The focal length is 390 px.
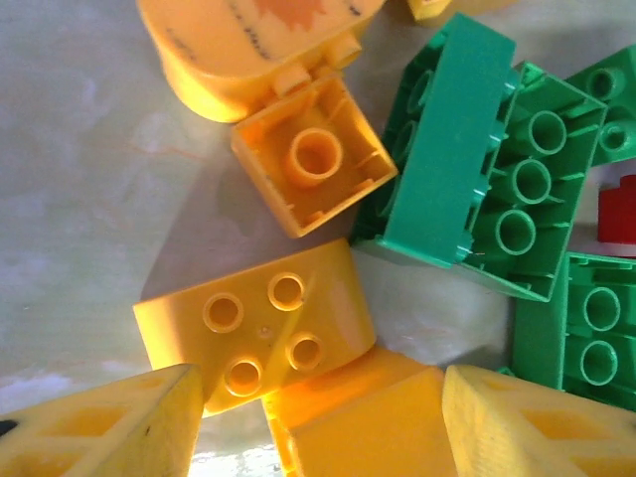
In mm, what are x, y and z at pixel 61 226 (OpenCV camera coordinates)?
(-71, -3, 107)

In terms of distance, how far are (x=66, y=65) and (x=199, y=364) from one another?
91mm

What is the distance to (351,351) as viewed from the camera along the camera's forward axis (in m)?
0.105

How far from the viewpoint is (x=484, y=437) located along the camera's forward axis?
0.075m

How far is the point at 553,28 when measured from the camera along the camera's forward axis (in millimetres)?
143

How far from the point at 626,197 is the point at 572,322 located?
0.165ft

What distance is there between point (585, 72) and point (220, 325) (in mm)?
133

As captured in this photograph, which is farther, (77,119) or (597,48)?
(597,48)

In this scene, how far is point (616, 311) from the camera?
117 mm

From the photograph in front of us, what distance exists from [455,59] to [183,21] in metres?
0.066

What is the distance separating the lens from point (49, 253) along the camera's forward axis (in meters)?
0.106

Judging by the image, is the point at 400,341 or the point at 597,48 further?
the point at 597,48

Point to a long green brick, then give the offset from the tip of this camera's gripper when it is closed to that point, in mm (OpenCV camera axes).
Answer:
(447, 139), offset (31, -54, 2)

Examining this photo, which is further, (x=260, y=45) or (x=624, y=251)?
(x=624, y=251)

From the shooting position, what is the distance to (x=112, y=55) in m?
0.111

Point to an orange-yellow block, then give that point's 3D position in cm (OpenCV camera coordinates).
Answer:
(348, 427), at (0.7, 4.2, 8.6)

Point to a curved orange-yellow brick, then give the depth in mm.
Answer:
(258,323), 98 mm

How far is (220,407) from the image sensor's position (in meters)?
0.096

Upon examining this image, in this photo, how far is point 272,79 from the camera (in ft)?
0.306

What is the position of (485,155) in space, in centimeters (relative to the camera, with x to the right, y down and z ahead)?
(4.7, -2.3, 11.0)

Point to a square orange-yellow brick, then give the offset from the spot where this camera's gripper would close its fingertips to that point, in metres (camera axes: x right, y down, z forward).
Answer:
[313,154], offset (-0.002, -0.052, 0.010)
